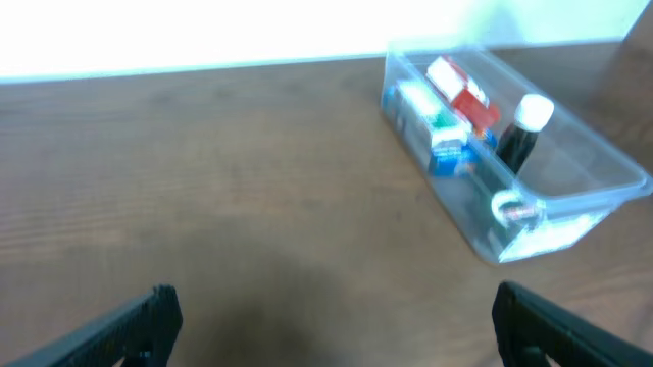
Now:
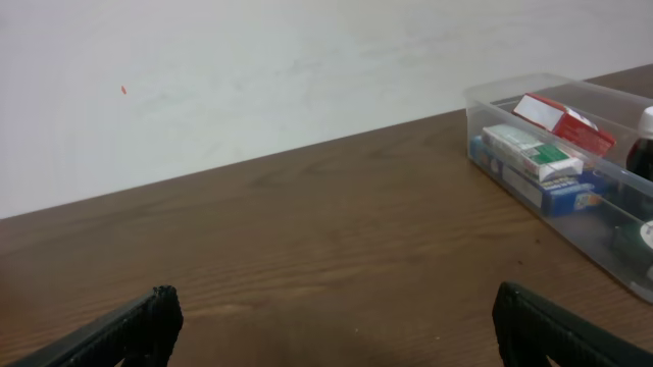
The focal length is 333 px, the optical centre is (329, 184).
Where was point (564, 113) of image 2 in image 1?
[465, 86]
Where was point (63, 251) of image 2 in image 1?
out of view
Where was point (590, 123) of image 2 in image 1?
[483, 97]
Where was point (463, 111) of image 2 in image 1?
[382, 60]
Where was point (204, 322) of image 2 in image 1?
[83, 247]
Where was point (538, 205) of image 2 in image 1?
[426, 166]
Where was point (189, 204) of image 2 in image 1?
[71, 111]
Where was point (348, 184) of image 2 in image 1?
[259, 115]
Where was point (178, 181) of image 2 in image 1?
[56, 79]
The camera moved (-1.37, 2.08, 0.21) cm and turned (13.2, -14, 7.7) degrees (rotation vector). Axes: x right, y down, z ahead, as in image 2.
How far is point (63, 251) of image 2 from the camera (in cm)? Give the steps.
In image 1: out of view, so can't triangulate
Estimated depth ≈ 46.3 cm
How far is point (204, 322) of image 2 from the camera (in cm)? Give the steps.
In image 1: (83, 247)
Lens distortion: small
Corrected for the turn = (83, 247) rotated by (-13.2, 14, -7.7) degrees = (192, 343)
Shift in y = 343 - 322 = 21 px
Pixels from centre = 343 - 184 = 159 px
Depth = (focal length × move down - pixels from centre × move ahead) / shift = (333 × 2.08 - 159 × 0.21) / 21 = (692.64 - 33.39) / 21 = 659.25 / 21 = 31.4 cm
